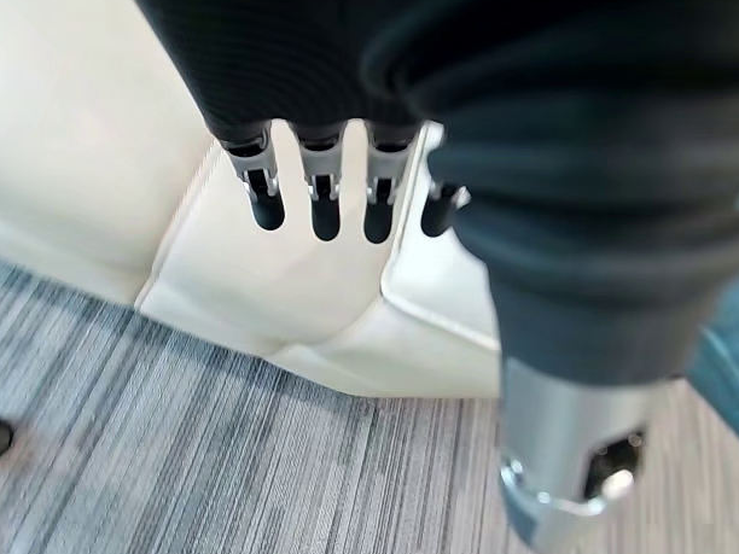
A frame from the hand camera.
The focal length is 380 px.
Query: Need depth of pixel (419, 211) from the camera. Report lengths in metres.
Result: 0.375 m
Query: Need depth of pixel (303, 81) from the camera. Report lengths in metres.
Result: 0.072 m
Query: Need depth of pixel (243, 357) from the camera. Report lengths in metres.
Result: 0.641 m
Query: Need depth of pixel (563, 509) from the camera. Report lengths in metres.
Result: 0.067 m
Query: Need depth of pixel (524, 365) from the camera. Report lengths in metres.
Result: 0.063 m
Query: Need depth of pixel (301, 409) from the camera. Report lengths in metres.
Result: 0.670 m
